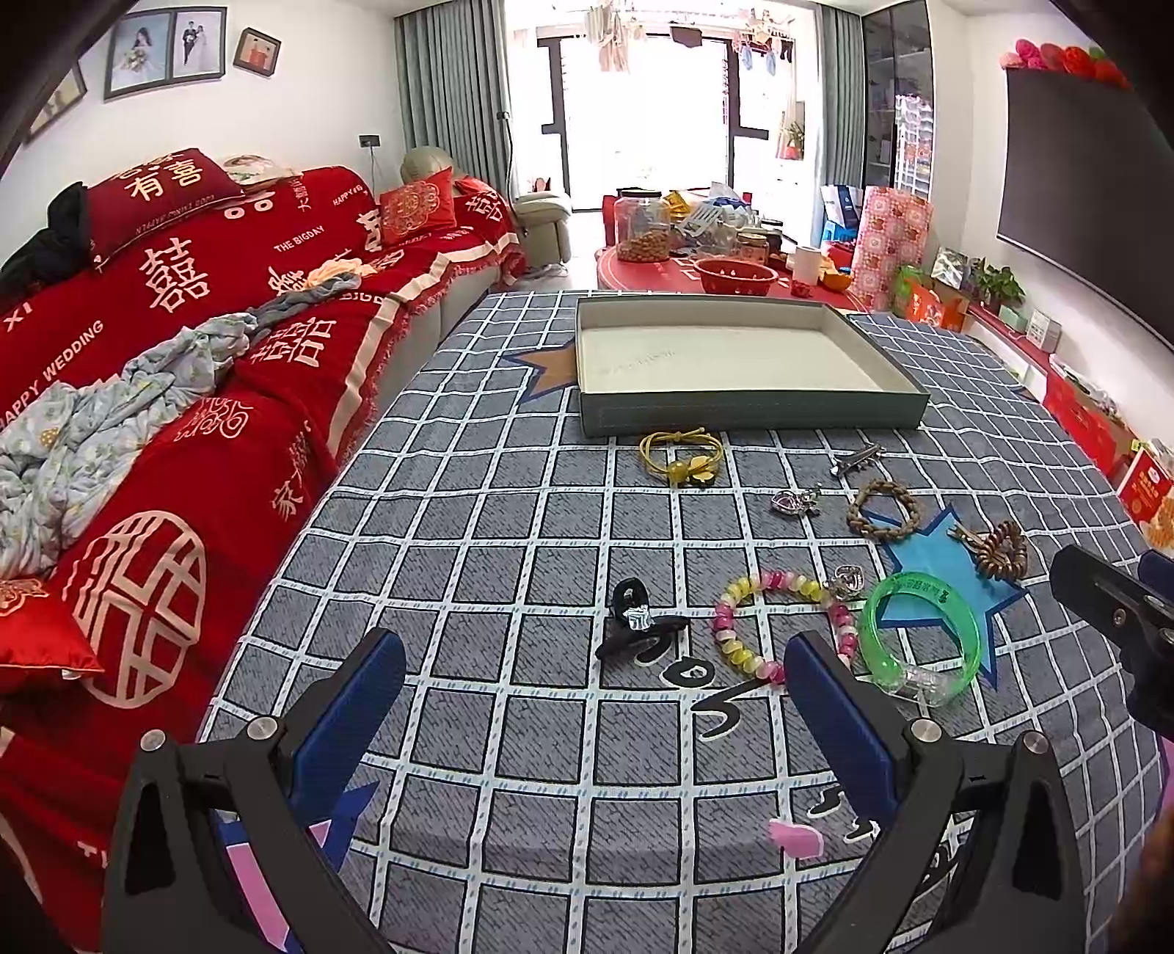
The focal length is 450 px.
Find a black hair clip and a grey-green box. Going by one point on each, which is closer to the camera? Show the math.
Black hair clip: pixel (629, 627), depth ≈ 20.0 cm
Grey-green box: pixel (695, 332), depth ≈ 44.0 cm
Compare the depths: 20.0 < 44.0
Closer: black hair clip
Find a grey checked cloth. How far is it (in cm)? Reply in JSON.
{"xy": [552, 803], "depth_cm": 14.5}
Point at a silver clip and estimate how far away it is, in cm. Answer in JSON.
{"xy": [789, 501], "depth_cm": 25.4}
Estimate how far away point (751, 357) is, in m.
0.394
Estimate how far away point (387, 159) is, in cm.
215.3
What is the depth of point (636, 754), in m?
0.160
